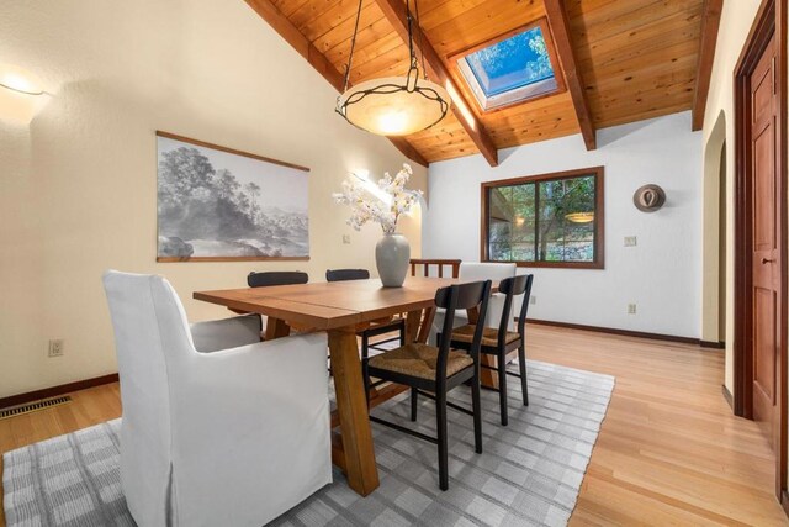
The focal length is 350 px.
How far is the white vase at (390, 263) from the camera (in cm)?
212.9
